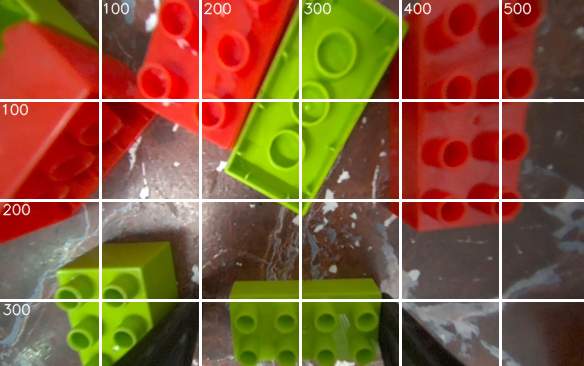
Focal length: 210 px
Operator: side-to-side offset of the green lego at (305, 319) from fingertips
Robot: Right: 0.010 metres.
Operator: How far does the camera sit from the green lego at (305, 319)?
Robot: Roughly 0.085 metres.
